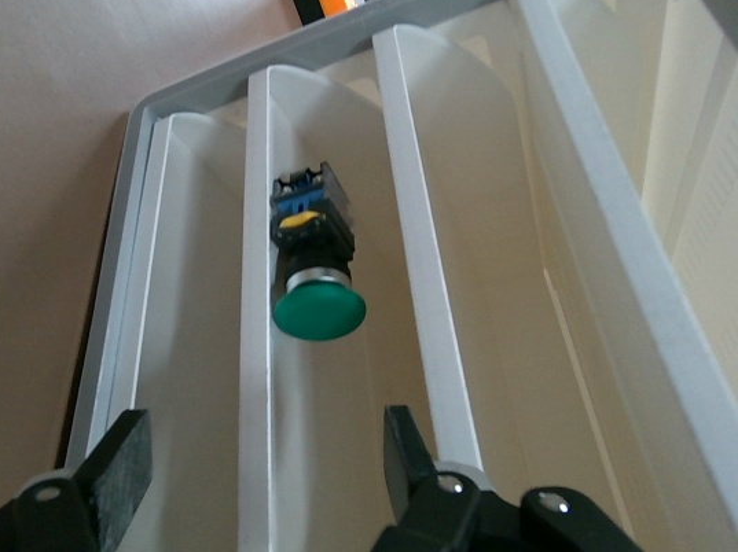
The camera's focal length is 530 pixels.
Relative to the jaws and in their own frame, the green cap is 2cm right, 2cm up and 6cm forward.
